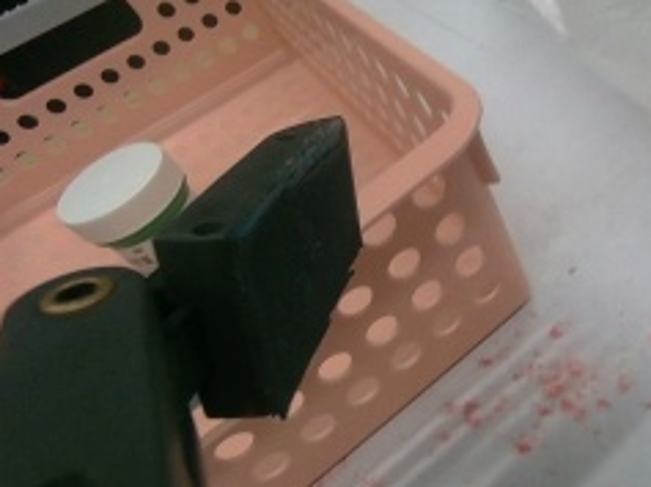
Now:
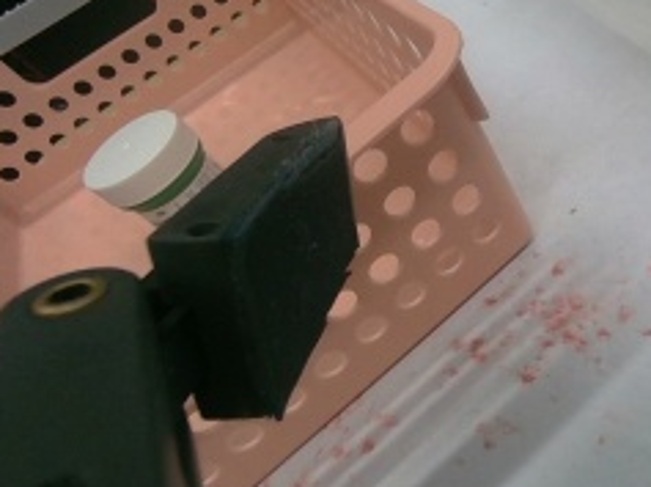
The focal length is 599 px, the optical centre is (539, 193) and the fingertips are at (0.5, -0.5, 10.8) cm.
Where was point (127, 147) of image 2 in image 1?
[107, 179]
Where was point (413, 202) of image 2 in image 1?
[417, 264]
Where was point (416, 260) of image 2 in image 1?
[414, 320]
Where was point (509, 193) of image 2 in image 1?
[511, 254]
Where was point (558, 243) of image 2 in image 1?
[556, 304]
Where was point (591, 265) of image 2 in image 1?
[590, 329]
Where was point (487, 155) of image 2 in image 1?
[494, 217]
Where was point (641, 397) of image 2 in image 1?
[642, 475]
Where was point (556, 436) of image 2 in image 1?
out of view
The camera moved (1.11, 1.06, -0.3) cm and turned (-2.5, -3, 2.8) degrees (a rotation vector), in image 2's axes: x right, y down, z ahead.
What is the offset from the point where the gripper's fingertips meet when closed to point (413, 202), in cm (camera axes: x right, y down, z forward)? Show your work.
In image 1: (417, 264)
Lens distortion: small
Corrected for the turn = (417, 264) rotated by (2.5, 3, -2.8) degrees = (453, 242)
Disparity in x = 453 - 413 = 40 px
Pixels from centre = 453 - 539 = -86 px
Depth = (focal length * move right - pixels from centre * move ahead) / disparity = (599 * 1.11 - (-86) * (-0.3)) / 40 = (664.89 - 25.8) / 40 = 639.09 / 40 = 16.0 cm
Right of the camera = (x - centre x) * depth / focal length = (413 - 539) * 16.0 / 599 = -3.4 cm
Down from the camera = (y - centre y) * depth / focal length = (202 - 193) * 16.0 / 599 = 0.2 cm
Offset = (right, down, depth) - fingertips = (-3.4, 0.2, 16.0) - (0.5, -0.5, 10.8) = (-3.9, 0.7, 5.2) cm
Would the fingertips close on that exact spot? no
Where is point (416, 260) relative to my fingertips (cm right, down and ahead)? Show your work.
In image 1: (414, 320)
Lens distortion: small
Corrected for the turn = (414, 320) rotated by (2.5, 3, -2.8) degrees = (453, 297)
Disparity in x = 453 - 416 = 37 px
Pixels from centre = 453 - 539 = -86 px
Depth = (focal length * move right - pixels from centre * move ahead) / disparity = (599 * 1.11 - (-86) * (-0.3)) / 37 = (664.89 - 25.8) / 37 = 639.09 / 37 = 17.3 cm
Right of the camera = (x - centre x) * depth / focal length = (416 - 539) * 17.3 / 599 = -3.6 cm
Down from the camera = (y - centre y) * depth / focal length = (260 - 193) * 17.3 / 599 = 1.9 cm
Offset = (right, down, depth) - fingertips = (-3.6, 1.9, 17.3) - (0.5, -0.5, 10.8) = (-4.1, 2.4, 6.5) cm
Would the fingertips close on that exact spot? no
